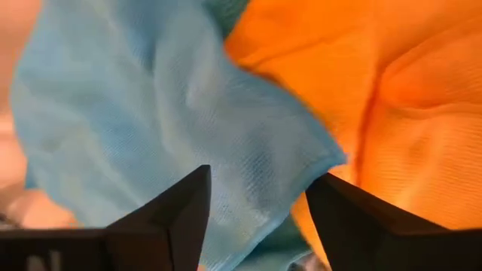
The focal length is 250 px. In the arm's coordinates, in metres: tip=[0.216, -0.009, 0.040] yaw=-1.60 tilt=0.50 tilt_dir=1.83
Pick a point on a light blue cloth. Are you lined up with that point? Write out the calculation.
Light blue cloth: pixel (139, 108)
Where the gripper would land: (273, 161)
Offset right in the picture ≈ -0.120 m
Offset up in the picture ≈ -0.006 m (measured in the arm's xy plane; from this camera angle, the point appears above the landing spot)
Picture right, in the arm's axes = (cos(yaw), sin(yaw)) = (cos(-1.60), sin(-1.60)) = (-0.029, -1.000)
Picture up, in the arm's axes = (-sin(yaw), cos(yaw)) = (1.000, -0.029)
Move = offset right × picture right + offset up × picture up = -0.120 × (-0.029, -1.000) + (-0.006) × (1.000, -0.029) = (-0.003, 0.120) m
Goal = tip + move = (0.216, -0.009) + (-0.003, 0.120) = (0.213, 0.111) m
Distance to move = √((-0.003)² + 0.120²) = 0.120 m
Lined up (within 0.02 m)? 0.120 ≥ 0.02, so no
